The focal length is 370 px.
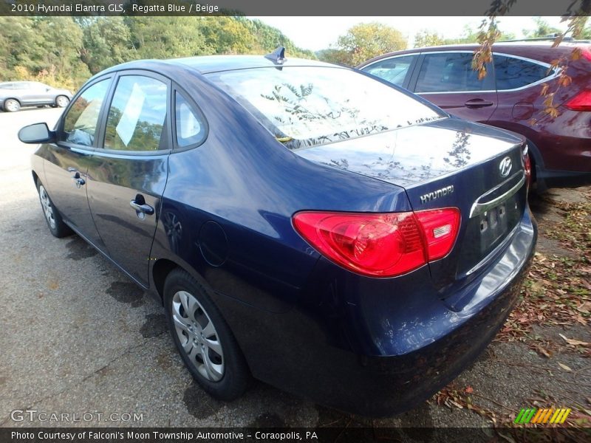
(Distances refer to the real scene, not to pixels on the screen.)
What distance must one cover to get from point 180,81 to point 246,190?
0.86 meters

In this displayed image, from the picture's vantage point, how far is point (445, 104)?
13.3 feet

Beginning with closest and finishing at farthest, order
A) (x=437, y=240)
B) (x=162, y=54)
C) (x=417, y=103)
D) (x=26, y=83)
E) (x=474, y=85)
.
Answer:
1. (x=437, y=240)
2. (x=417, y=103)
3. (x=474, y=85)
4. (x=26, y=83)
5. (x=162, y=54)

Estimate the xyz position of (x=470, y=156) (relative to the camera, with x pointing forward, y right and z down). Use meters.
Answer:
(1.50, 0.72, -0.26)

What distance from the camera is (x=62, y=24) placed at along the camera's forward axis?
111 feet

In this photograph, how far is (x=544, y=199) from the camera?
424 centimetres

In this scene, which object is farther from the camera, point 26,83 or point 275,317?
point 26,83

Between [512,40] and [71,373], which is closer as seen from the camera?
[71,373]

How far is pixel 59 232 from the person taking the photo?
12.3ft

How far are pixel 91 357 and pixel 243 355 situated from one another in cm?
115

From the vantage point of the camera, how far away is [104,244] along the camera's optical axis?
263 centimetres

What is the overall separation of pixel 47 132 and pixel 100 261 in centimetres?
120

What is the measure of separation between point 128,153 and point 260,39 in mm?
66797

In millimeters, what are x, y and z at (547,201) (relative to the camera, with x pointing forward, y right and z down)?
(4180, 2865, -223)

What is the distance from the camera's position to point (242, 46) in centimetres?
5441

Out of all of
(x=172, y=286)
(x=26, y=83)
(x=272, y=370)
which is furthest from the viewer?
(x=26, y=83)

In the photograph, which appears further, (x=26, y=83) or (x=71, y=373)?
(x=26, y=83)

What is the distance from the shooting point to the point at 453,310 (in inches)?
53.1

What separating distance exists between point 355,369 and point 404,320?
0.77 ft

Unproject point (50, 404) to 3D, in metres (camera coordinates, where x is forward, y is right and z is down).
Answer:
(1.90, -1.27, 0.95)

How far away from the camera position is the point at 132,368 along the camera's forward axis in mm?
2117

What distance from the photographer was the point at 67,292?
2895 mm

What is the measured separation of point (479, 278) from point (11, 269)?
372 centimetres
